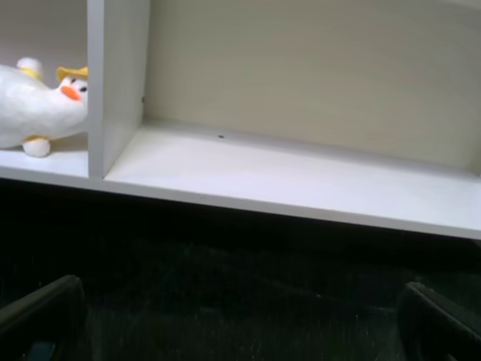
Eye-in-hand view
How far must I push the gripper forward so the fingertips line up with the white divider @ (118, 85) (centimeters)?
Around 23.1 cm forward.

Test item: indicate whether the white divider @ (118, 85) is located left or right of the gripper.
Left, I think.

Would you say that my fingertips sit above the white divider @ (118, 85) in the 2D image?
No.

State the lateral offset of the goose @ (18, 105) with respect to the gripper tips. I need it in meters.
0.203 m to the left.

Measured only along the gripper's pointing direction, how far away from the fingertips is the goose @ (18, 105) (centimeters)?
18.7 cm.

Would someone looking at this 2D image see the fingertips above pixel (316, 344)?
Yes.

